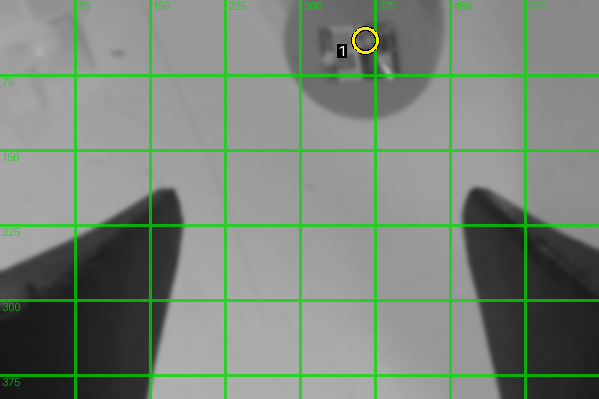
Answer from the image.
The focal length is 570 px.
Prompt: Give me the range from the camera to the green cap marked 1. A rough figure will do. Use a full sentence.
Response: In camera coordinates, the green cap marked 1 has a depth of 0.18m.

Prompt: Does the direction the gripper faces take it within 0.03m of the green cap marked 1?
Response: Yes.

